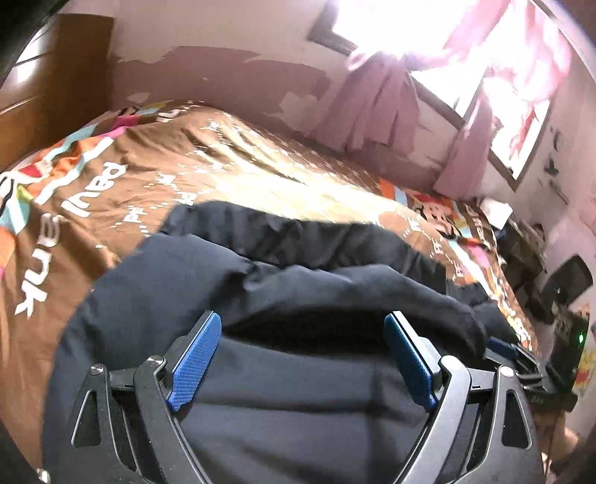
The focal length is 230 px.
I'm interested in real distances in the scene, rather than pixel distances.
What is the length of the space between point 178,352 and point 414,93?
110.8 centimetres

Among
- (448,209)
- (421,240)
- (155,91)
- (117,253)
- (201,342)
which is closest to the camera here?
(201,342)

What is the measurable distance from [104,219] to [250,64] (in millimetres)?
794

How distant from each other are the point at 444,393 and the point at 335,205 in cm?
39.3

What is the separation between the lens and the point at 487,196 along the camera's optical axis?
1.106 metres

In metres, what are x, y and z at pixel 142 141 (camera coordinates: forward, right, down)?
(0.394, -0.363, -0.253)

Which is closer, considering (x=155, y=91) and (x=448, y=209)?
(x=155, y=91)

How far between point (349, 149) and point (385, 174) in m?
0.269

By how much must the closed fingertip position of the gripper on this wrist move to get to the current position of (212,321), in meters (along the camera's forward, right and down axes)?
(-0.029, -0.042, 0.000)

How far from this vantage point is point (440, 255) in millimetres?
406

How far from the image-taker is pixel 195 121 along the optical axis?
471 millimetres

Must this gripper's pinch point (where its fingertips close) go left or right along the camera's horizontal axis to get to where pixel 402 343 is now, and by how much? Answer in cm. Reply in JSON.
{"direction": "right", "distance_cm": 4.6}

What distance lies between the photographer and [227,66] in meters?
0.636

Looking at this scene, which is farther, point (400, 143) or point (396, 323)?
point (400, 143)

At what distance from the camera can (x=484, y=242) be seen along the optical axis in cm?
84.4

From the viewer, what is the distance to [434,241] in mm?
424

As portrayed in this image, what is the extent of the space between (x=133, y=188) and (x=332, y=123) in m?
0.736

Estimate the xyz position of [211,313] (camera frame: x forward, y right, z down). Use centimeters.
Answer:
(10.5, -4.4, 3.2)

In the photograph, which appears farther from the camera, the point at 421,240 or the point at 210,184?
the point at 421,240

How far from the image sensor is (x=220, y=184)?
32.4cm

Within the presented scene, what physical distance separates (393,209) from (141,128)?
63.3cm

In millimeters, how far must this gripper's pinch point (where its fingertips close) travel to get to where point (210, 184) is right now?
265

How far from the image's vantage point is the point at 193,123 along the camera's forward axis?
1.524 feet

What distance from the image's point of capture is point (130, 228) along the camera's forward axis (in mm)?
215

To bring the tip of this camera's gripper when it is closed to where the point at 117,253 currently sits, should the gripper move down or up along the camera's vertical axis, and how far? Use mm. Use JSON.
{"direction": "up", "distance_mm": 31}

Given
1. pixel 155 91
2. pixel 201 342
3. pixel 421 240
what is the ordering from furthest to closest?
1. pixel 155 91
2. pixel 421 240
3. pixel 201 342

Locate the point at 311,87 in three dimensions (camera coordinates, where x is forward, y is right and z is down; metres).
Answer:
(0.735, 0.050, -0.643)
